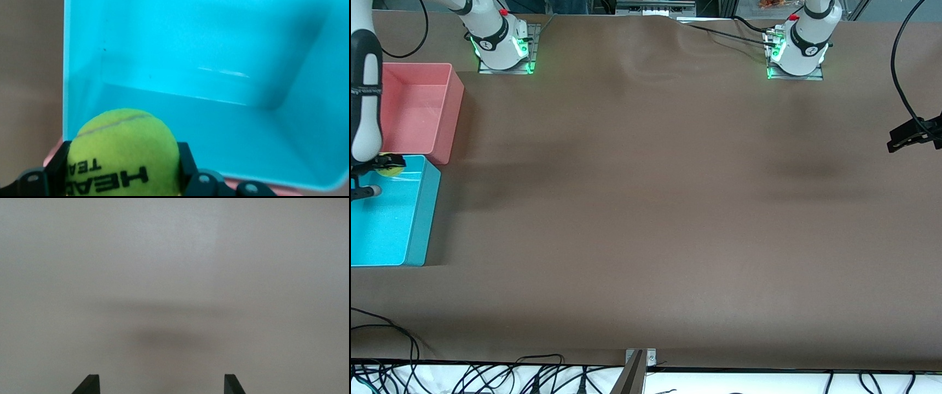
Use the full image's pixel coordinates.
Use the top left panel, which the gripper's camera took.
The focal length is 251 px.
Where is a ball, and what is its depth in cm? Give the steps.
Position in the image: (123, 164)
Edges: (67, 162), (179, 162)
Span in the image = 179 - 67 = 112 px
True span: about 5.8 cm
Depth = focal length * true span / span in the image = 251 * 5.8 / 112 = 13.0 cm
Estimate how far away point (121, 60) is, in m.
0.284
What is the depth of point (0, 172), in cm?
38.0
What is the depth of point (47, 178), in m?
0.116
